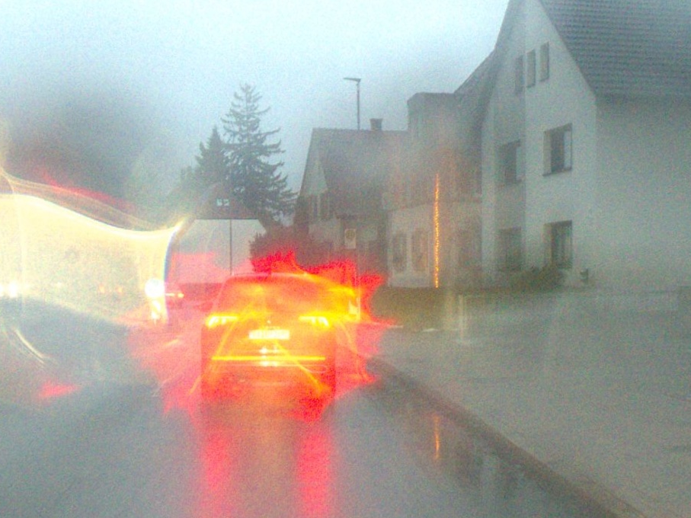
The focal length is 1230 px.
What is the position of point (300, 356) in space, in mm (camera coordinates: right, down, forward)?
(-565, 1165, 15367)

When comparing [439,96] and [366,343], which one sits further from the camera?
[439,96]

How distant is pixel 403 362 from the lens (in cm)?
2209

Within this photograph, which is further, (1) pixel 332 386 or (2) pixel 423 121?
(2) pixel 423 121

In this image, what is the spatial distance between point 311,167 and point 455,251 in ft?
87.2

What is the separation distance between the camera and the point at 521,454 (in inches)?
436

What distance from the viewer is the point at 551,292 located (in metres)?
35.2

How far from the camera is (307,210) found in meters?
75.1

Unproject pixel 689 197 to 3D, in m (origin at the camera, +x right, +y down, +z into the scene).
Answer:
(10.02, -1.70, 35.89)

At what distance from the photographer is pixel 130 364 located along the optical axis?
38510 millimetres

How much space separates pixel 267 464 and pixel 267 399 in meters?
0.77

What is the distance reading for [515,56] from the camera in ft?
139

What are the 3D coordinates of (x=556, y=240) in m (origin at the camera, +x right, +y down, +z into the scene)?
(6.75, -0.56, 39.36)

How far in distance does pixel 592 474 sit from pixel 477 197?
4333 cm

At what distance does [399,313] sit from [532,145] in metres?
7.43

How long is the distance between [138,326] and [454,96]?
70.9ft

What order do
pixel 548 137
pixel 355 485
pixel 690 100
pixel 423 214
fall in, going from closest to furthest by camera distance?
pixel 355 485
pixel 690 100
pixel 548 137
pixel 423 214

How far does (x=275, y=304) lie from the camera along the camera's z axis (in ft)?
50.5

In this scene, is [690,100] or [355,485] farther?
[690,100]

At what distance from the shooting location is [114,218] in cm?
3862

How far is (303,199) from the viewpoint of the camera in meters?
75.3

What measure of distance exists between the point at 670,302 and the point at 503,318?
16.3 ft

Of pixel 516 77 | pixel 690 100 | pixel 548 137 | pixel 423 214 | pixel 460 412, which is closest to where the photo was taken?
pixel 460 412
